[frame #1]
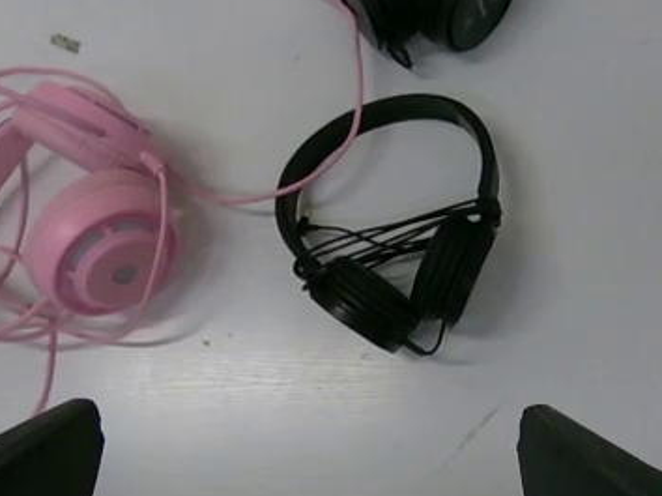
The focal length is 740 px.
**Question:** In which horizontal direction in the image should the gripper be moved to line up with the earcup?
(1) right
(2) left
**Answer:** 2

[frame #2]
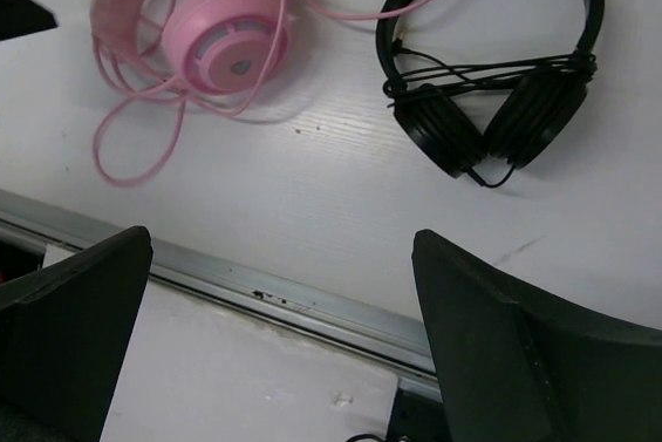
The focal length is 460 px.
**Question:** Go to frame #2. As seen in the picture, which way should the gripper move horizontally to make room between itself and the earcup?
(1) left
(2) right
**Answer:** 2

